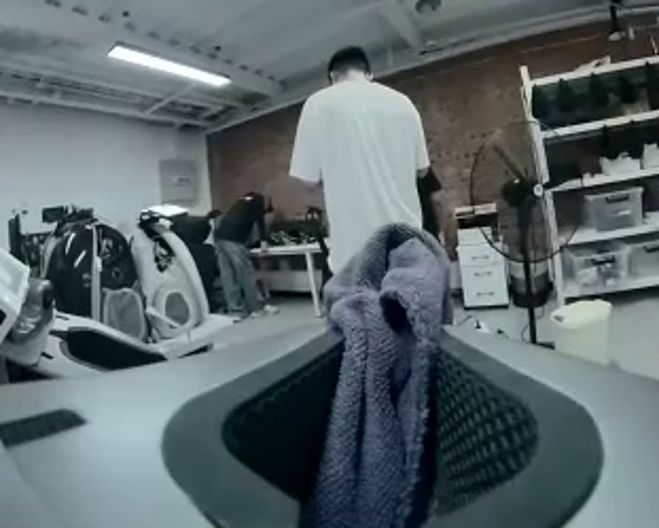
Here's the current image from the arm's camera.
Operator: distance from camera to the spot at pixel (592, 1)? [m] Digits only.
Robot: 1.746
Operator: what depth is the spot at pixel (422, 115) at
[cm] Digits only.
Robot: 301.1
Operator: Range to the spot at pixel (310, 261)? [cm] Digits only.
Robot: 342.2
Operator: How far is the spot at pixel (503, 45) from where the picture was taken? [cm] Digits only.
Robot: 235.9
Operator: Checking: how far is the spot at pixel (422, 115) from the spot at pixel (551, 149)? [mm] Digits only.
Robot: 1386
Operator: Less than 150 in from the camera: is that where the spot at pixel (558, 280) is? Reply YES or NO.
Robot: YES
